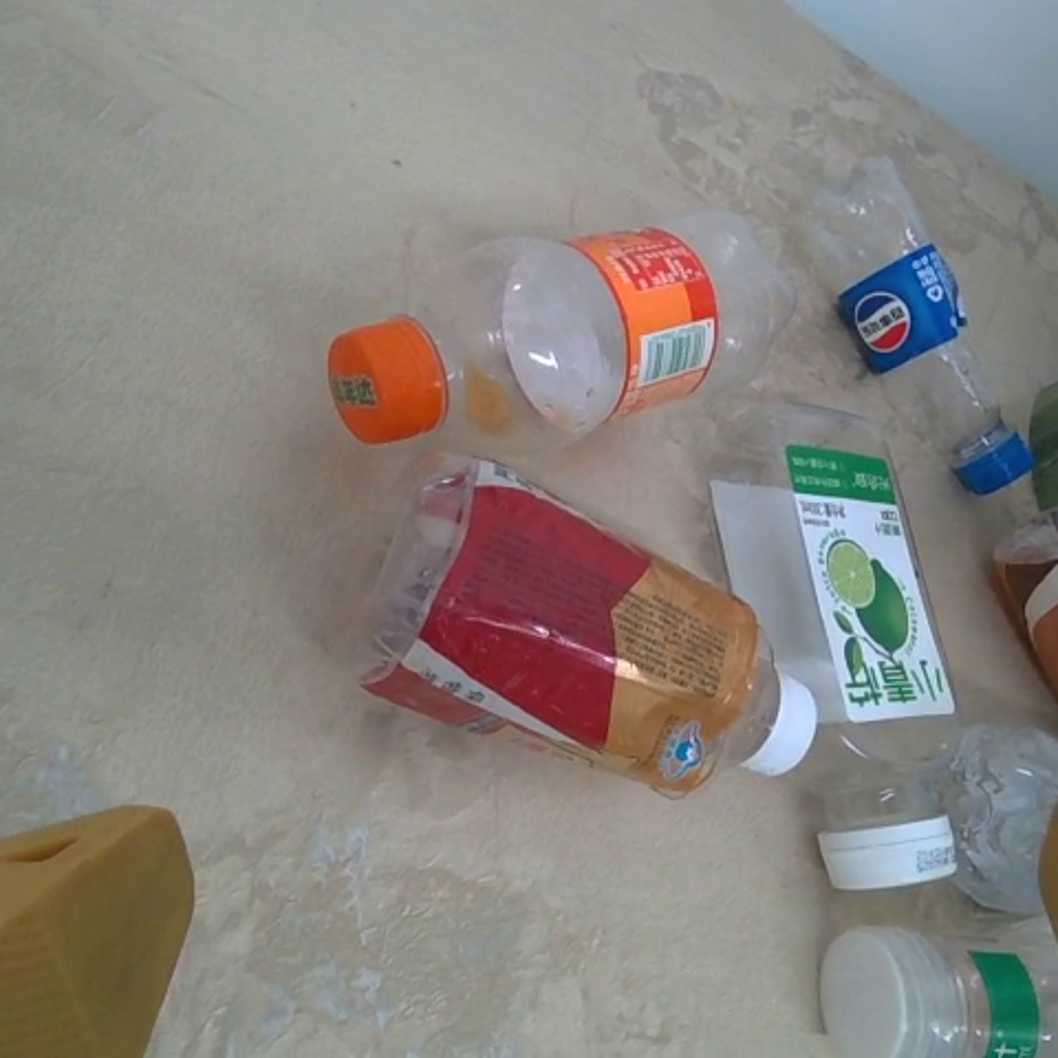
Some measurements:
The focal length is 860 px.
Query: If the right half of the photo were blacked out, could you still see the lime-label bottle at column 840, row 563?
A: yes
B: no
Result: B
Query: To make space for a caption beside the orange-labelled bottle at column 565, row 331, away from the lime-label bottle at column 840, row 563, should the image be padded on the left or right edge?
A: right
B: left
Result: B
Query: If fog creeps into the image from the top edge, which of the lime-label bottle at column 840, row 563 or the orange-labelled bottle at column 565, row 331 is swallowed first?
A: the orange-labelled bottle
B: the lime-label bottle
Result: A
